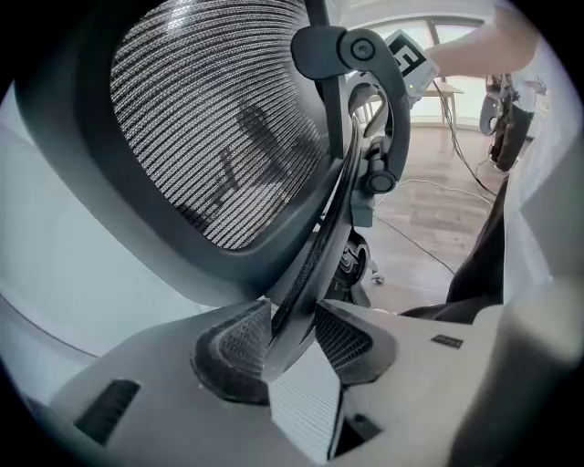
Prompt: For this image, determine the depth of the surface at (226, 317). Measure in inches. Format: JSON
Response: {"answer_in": 2.7}

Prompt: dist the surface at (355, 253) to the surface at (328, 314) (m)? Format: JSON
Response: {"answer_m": 0.294}

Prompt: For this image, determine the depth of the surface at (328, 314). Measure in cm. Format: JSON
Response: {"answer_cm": 9.1}

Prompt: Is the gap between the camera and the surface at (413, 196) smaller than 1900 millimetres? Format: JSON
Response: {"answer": true}

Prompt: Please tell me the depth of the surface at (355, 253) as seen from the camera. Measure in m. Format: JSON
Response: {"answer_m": 0.349}

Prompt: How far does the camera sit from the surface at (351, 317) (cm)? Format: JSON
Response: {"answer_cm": 7.4}

